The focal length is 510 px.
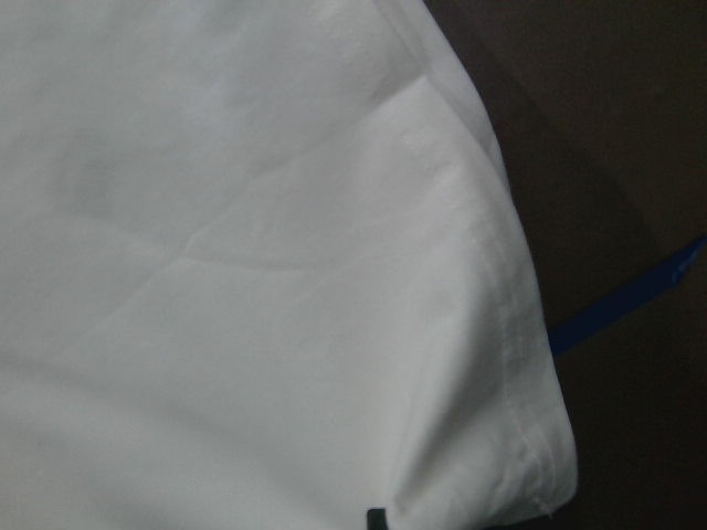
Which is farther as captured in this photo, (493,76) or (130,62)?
(130,62)

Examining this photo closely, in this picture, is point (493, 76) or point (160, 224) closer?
point (493, 76)

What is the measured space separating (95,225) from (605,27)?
0.21 m

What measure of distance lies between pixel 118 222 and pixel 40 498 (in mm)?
128

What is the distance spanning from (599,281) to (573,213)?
0.03 metres

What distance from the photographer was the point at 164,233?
8.45 inches

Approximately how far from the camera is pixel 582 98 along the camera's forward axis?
18.2 centimetres

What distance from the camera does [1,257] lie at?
21.8cm

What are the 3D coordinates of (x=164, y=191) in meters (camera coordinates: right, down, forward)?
(-0.079, -0.030, 0.212)

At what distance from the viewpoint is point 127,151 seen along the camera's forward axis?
0.694 feet

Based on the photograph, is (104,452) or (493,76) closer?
(493,76)

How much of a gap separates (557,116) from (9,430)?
25.9 centimetres

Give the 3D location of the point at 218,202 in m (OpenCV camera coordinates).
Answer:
(-0.056, -0.025, 0.209)

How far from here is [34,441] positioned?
0.725 ft

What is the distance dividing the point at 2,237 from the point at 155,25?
0.364 ft

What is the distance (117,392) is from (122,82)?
12.9 cm

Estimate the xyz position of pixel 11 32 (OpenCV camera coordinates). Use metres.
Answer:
(-0.139, -0.094, 0.205)

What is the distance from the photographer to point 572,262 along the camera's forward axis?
190mm

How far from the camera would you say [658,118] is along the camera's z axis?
17.9 centimetres

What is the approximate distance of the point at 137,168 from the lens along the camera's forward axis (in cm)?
21.2

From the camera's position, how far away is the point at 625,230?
18.6 cm
